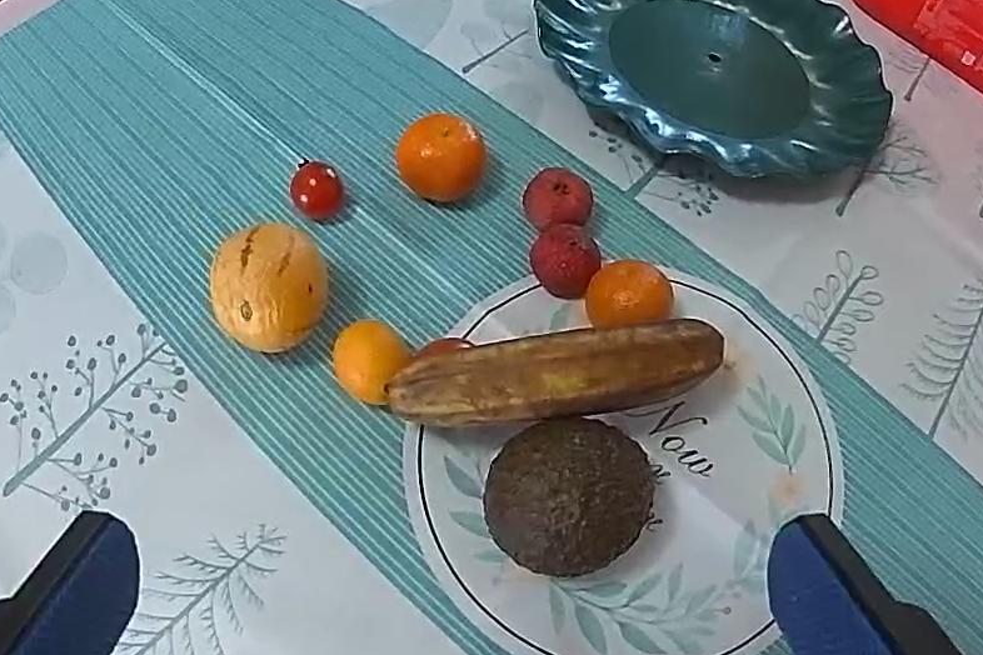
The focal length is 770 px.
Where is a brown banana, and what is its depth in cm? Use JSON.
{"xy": [557, 374], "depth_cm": 28.2}
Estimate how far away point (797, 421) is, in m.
0.339
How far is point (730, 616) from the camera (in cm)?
29.0
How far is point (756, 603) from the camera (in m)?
0.293
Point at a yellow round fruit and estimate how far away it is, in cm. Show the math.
Pixel: (272, 284)
Opposite edges: (268, 223), (268, 351)
Size in pixels = 351 − 223 = 128 px
Physical size ≈ 5.4 cm
Depth = focal length × physical size ÷ size in pixels = 770 × 5.4 ÷ 128 = 32.5 cm
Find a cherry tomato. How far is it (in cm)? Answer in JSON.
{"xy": [320, 194], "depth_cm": 37.3}
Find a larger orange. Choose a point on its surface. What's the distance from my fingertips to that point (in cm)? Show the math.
Where the fingertips would meet: at (444, 505), depth ≈ 13.1 cm
Larger orange: at (438, 154), depth ≈ 37.1 cm
Forward = object depth − fingertip depth = 37.1 − 13.1 = 24.0 cm
Right of the fingertips ≈ -0.3 cm
Down from the fingertips ≈ -10.8 cm
Total distance = √(forward² + right² + down²) = √(24.0² + (-0.3)² + (-10.8)²) = 26.3 cm
